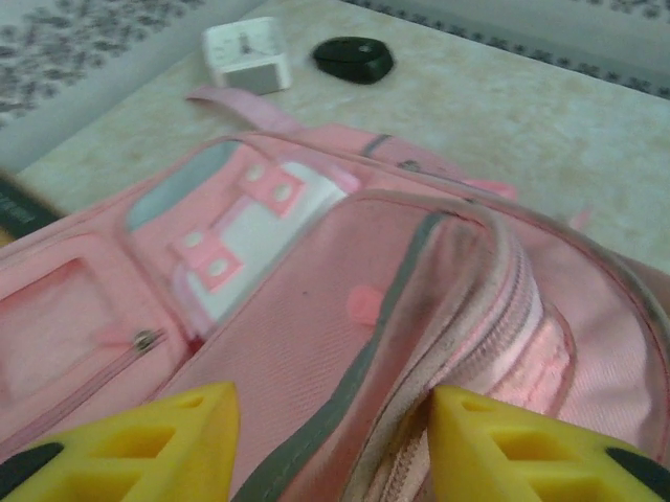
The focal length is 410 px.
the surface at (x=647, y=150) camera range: 0.394m
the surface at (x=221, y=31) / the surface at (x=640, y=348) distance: 0.489m
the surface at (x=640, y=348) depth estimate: 0.122m
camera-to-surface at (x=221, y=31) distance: 0.461m
